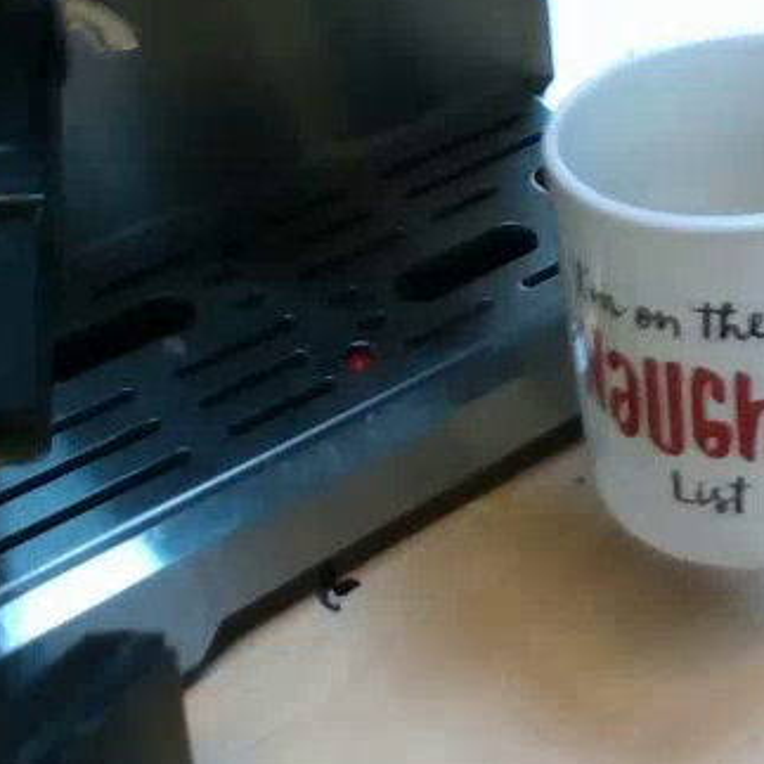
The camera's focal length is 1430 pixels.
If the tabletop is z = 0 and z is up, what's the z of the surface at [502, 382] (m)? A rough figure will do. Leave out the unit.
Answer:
0.05
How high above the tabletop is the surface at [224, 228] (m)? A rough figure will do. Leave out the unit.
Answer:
0.06
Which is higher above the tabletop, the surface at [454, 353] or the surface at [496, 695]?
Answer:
surface at [454, 353]
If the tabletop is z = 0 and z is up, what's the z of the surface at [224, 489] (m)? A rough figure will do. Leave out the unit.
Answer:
0.05
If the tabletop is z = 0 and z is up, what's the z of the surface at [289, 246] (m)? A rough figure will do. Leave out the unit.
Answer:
0.06
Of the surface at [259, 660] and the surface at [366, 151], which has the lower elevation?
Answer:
surface at [259, 660]
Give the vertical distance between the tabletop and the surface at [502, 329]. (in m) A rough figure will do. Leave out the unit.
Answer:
0.06
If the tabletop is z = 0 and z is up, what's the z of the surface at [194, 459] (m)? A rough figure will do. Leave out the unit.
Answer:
0.06
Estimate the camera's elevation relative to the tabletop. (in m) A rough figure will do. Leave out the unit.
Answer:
0.35
